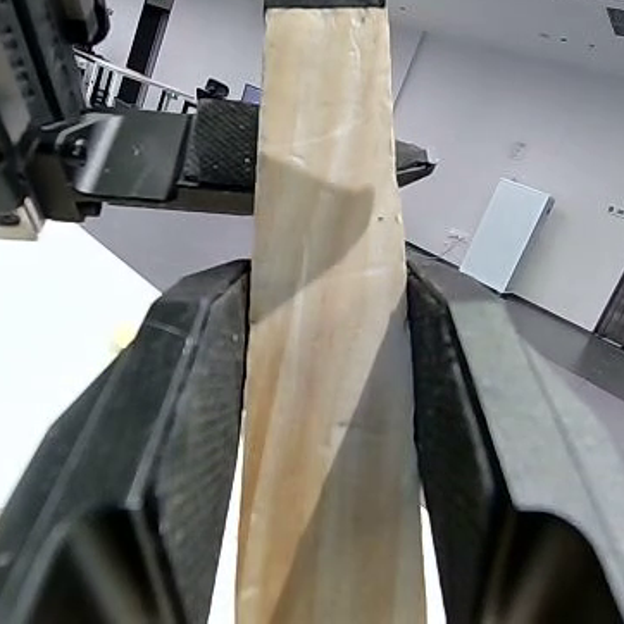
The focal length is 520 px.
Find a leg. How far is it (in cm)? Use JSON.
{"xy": [326, 143], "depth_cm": 10.1}
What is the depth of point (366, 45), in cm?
10.5
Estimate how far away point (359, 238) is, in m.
0.096
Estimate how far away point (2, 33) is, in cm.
10.8
